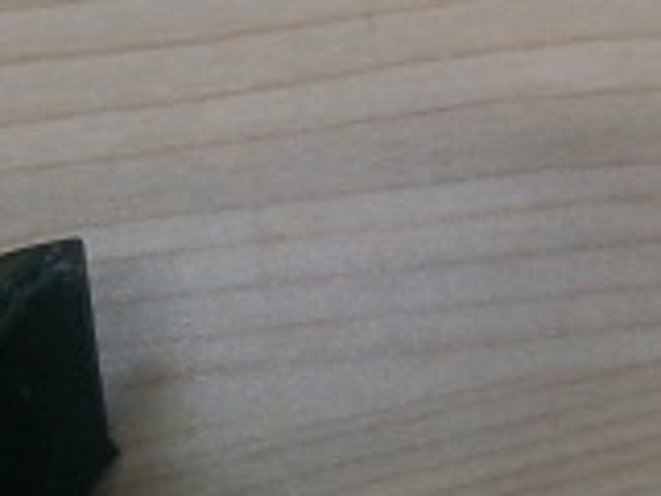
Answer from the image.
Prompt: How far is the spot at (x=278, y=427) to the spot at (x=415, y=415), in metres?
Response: 0.015 metres

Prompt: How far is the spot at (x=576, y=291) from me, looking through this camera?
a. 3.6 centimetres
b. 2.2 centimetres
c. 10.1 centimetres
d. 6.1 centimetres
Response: c

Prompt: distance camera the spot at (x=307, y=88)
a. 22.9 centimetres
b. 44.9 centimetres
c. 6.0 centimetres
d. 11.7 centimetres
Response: d

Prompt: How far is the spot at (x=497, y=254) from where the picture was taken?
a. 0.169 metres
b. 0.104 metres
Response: b

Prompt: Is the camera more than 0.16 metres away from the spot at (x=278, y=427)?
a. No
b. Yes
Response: a

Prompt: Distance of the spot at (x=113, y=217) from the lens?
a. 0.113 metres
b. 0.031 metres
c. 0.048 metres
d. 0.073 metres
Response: a

